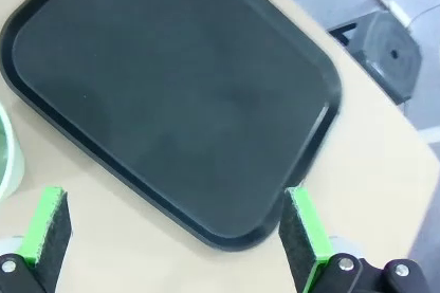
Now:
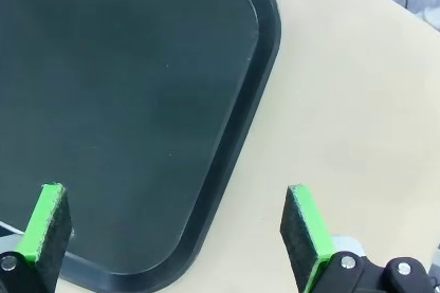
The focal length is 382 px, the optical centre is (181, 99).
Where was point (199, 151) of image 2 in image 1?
[284, 162]
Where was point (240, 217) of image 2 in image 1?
hidden
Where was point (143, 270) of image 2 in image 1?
[233, 235]
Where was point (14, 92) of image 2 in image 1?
[180, 88]
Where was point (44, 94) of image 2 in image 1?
[201, 96]
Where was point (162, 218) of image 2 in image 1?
[254, 199]
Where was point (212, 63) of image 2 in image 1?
[300, 111]
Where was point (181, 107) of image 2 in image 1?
[280, 131]
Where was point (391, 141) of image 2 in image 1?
[383, 189]
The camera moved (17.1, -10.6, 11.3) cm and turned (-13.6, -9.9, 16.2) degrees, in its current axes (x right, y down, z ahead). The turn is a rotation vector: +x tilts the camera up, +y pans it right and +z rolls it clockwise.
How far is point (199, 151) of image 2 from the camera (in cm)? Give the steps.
Same point in image 1: (284, 162)
Lens distortion: small
With the camera's turn undone = (284, 162) rotated by (13.6, 9.9, -16.2) degrees = (360, 30)
Parallax in x = 360 - 199 = 161 px
Pixels from centre = 360 - 181 = 179 px
Depth = (focal length * move right - pixels from centre * move ahead) / parallax = (382 * 17.1 - 179 * 11.3) / 161 = (6532.2 - 2022.7) / 161 = 4509.5 / 161 = 28.0 cm
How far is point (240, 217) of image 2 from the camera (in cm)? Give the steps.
Same point in image 1: hidden, so can't triangulate
Depth: about 27.6 cm
